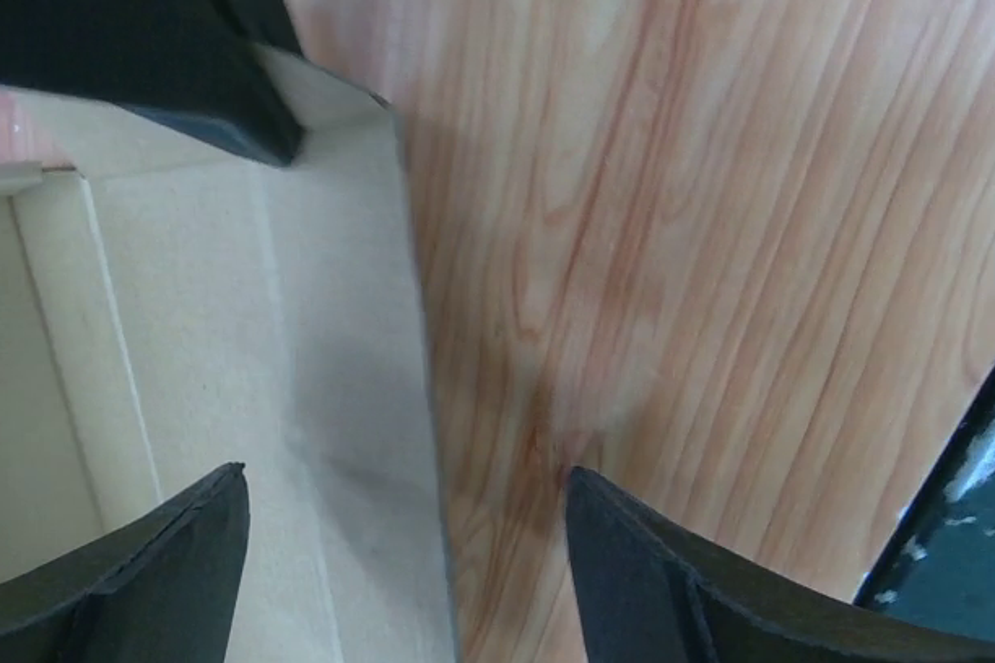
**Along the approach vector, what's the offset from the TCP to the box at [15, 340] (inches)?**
3.5 in.

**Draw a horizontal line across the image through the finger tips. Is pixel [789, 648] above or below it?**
Below.

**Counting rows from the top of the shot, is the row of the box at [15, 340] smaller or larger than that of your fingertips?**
Smaller.

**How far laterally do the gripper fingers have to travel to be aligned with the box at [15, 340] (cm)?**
13.8 cm to the left.

